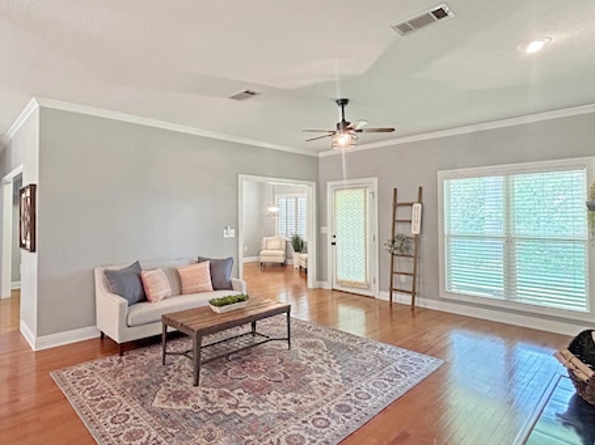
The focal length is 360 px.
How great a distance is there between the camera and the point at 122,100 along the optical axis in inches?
147

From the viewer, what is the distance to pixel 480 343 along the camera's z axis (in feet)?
14.7

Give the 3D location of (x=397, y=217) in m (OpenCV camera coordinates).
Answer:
(1.62, -0.10, 6.33)

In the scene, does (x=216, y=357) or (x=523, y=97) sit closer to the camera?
(x=216, y=357)

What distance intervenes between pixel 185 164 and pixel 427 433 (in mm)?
4115

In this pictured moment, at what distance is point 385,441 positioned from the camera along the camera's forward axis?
8.26 ft

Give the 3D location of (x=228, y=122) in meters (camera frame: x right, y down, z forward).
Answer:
(-0.96, -1.38, 4.80)

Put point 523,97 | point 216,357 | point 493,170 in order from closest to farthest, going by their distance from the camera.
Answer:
point 216,357
point 523,97
point 493,170

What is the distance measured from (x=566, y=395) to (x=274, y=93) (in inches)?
145

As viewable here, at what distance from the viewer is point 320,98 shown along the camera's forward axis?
13.1 feet

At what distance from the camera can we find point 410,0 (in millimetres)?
2212

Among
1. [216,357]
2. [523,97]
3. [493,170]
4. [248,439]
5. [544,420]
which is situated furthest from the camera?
[493,170]

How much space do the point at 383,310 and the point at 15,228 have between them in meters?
6.78

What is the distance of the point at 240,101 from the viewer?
3.95 m

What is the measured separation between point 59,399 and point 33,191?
2271 mm

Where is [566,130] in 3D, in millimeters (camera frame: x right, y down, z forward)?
(3250, -1157, 4865)

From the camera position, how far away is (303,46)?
2.73m

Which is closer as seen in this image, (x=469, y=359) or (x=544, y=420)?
(x=544, y=420)

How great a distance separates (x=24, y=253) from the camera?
421 centimetres

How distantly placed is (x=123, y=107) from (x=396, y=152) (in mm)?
4343

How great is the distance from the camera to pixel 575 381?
326cm

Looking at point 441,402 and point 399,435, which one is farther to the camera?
point 441,402

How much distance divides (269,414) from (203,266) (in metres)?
2.36
